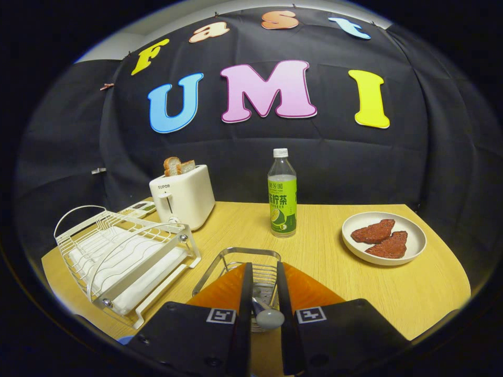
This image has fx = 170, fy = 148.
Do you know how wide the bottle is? 6cm
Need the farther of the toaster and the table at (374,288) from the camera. The toaster
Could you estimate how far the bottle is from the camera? 33cm
